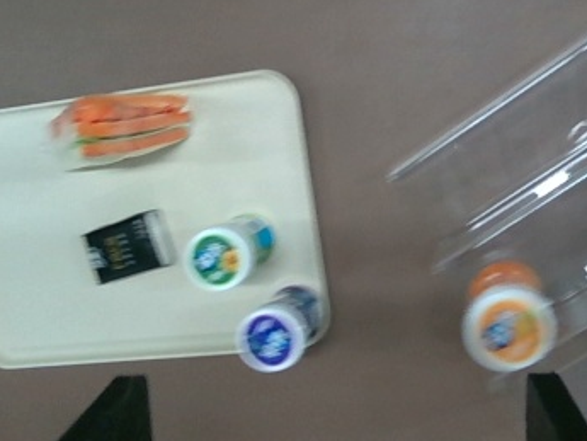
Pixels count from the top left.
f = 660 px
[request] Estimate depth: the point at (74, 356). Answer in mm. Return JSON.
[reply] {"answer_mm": 726}
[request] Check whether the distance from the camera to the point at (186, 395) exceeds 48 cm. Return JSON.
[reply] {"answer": true}
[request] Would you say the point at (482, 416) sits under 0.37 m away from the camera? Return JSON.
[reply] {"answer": false}
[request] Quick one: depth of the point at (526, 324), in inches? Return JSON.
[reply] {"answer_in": 16.6}
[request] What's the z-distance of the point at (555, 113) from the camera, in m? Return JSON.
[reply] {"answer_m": 0.549}
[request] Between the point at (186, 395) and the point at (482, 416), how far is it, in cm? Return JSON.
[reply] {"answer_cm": 29.5}
